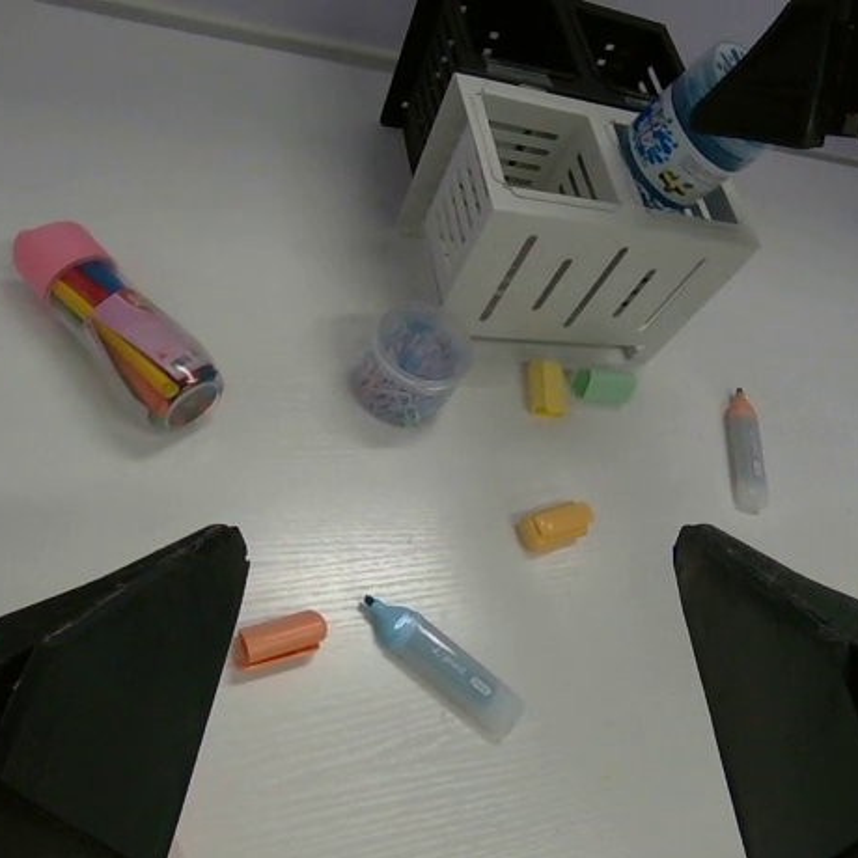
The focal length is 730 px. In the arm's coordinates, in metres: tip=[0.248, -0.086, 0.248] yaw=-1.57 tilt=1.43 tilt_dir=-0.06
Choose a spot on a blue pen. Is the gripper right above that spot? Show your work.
Blue pen: pixel (403, 633)
Where the gripper would land: (286, 733)
Error right in the picture ≈ 0.052 m
Error up in the picture ≈ 0.051 m
Picture right, in the arm's axes = (cos(yaw), sin(yaw)) = (cos(-1.57), sin(-1.57)) = (0.001, -1.000)
Picture up, in the arm's axes = (-sin(yaw), cos(yaw)) = (1.000, 0.001)
Move = error right * picture right + error up * picture up = 0.052 * (0.001, -1.000) + 0.051 * (1.000, 0.001) = (0.051, -0.052) m
Target = tip + move = (0.248, -0.086) + (0.051, -0.052) = (0.299, -0.138) m
Length of the move = sqrt(0.051^2 + (-0.052)^2) = 0.073 m
Lined up (within 0.02 m)? 0.073 >= 0.02, so no
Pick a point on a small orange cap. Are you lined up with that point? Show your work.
Small orange cap: pixel (284, 638)
Where the gripper would land: (286, 733)
Error right in the picture ≈ -0.008 m
Error up in the picture ≈ 0.040 m
Picture right, in the arm's axes = (cos(yaw), sin(yaw)) = (cos(-1.57), sin(-1.57)) = (0.001, -1.000)
Picture up, in the arm's axes = (-sin(yaw), cos(yaw)) = (1.000, 0.001)
Move = error right * picture right + error up * picture up = -0.008 * (0.001, -1.000) + 0.040 * (1.000, 0.001) = (0.040, 0.008) m
Target = tip + move = (0.248, -0.086) + (0.040, 0.008) = (0.288, -0.078) m
Length of the move = sqrt(0.040^2 + 0.008^2) = 0.041 m
Lined up (within 0.02 m)? 0.041 >= 0.02, so no
